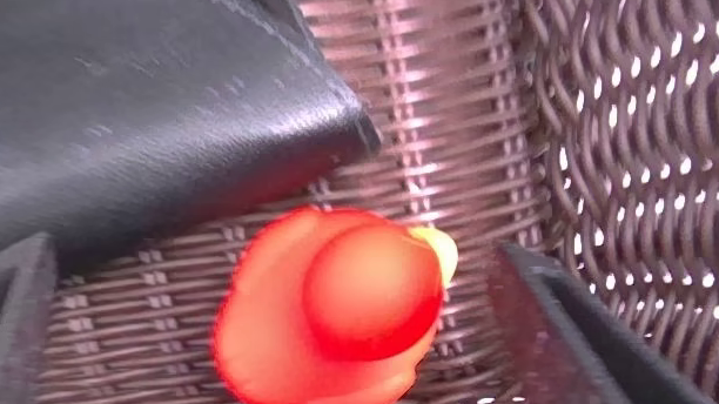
Please report the distance between the lens and the spot at pixel (462, 121). Measure in centimeters. Digits only.
=> 19.9
Estimate the real-world distance between the spot at pixel (200, 337) and the spot at pixel (121, 83). Measure in centimeters. Digits only.
=> 6.8
Distance of the spot at pixel (200, 337) from the lens? Measure in centimeters. Digits only.
=> 18.5
